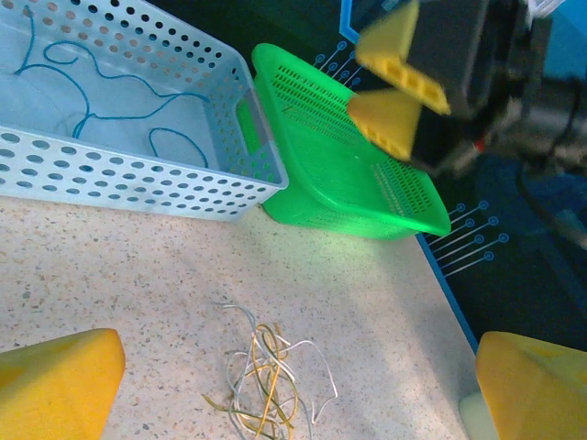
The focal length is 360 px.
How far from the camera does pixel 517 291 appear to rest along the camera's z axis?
640 millimetres

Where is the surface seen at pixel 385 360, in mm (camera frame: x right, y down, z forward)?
(116, 177, 446)

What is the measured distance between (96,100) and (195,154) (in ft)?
0.36

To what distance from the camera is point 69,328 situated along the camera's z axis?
0.781 feet

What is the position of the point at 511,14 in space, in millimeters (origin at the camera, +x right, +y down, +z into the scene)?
(114, -107, 184)

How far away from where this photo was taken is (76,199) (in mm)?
274

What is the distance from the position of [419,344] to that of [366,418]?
0.18m

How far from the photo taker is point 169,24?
37.6 cm

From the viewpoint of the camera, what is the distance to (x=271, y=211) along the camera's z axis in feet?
1.41

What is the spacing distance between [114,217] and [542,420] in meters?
0.31

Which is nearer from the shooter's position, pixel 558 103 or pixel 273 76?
pixel 558 103

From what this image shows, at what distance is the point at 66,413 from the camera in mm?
73

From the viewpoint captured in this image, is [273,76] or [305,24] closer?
[273,76]

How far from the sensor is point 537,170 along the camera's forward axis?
226 mm

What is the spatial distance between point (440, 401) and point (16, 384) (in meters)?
0.53

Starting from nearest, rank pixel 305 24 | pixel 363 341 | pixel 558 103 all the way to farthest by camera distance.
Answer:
pixel 558 103 < pixel 363 341 < pixel 305 24

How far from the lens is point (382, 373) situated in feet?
1.41
